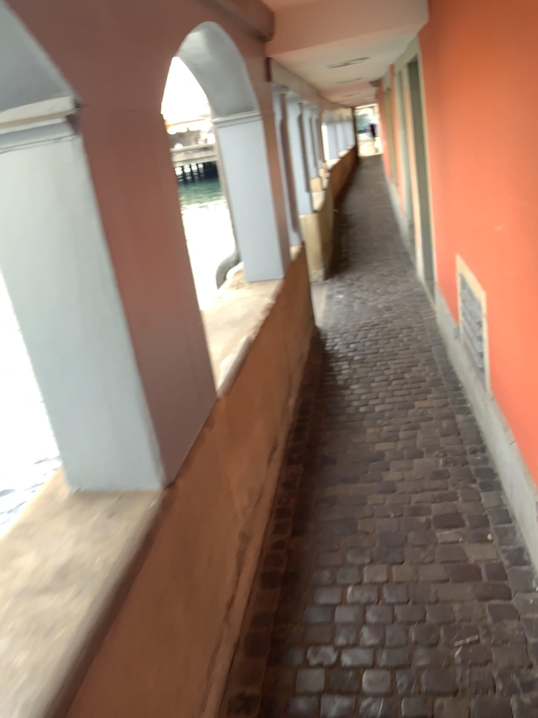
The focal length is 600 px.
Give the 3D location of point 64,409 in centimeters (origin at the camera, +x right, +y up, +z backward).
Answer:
(-53, -15, -157)

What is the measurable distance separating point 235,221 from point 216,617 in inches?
98.8

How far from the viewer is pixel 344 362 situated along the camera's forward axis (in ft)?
13.9

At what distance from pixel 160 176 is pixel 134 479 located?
814 millimetres

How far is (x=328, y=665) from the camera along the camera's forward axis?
1.83 metres

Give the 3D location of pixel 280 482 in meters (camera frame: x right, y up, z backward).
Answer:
(0.06, -0.62, -2.86)

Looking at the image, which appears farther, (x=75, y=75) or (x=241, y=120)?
(x=241, y=120)

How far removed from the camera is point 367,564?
7.29ft

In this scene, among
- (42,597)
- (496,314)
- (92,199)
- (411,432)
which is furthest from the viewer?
(411,432)

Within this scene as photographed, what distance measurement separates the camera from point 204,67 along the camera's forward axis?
2.87m

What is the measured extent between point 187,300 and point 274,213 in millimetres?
1891

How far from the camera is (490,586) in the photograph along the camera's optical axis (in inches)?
79.4

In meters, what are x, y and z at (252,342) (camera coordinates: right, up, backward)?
(-0.07, 0.04, -2.74)

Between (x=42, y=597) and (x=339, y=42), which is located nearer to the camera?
(x=42, y=597)

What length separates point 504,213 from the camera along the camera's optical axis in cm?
208

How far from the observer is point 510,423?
236cm

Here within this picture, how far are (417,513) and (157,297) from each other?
1.47 meters

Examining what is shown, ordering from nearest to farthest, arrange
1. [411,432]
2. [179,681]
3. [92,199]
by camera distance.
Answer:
1. [92,199]
2. [179,681]
3. [411,432]

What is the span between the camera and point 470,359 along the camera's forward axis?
9.23 ft

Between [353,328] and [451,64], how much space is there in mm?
2441

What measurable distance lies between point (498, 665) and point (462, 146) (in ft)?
6.93

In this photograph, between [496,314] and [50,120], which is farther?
[496,314]

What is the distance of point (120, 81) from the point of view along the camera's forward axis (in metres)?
1.48
